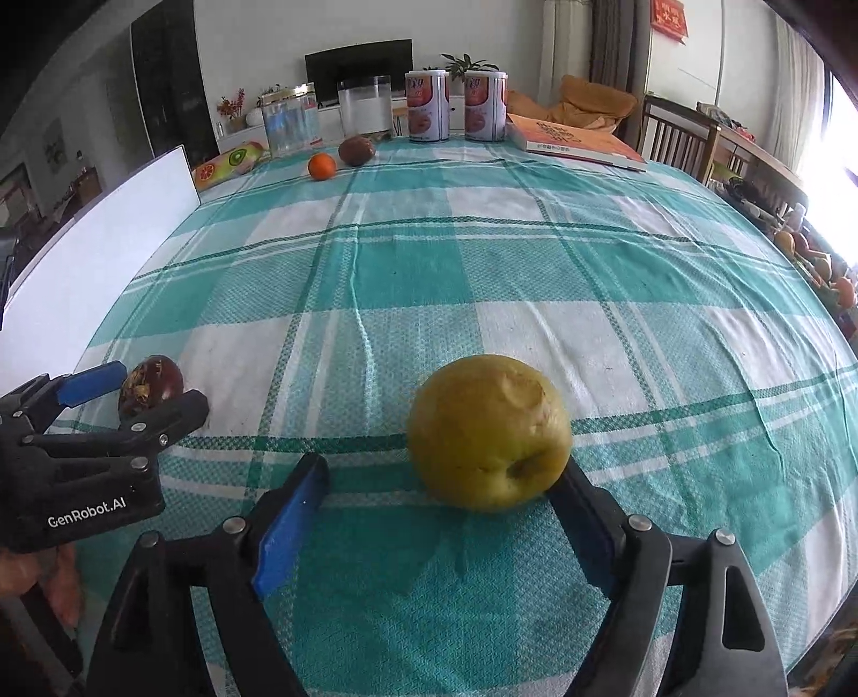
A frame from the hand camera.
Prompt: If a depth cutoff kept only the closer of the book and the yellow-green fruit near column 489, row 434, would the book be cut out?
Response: Yes

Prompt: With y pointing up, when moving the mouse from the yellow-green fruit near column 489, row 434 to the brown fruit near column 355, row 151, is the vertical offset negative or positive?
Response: Positive

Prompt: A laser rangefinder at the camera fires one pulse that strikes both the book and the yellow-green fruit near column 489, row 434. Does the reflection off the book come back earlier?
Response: No

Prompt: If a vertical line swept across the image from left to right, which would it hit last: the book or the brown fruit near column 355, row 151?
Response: The book

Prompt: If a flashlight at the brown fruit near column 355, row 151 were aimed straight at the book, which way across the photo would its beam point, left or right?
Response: Right

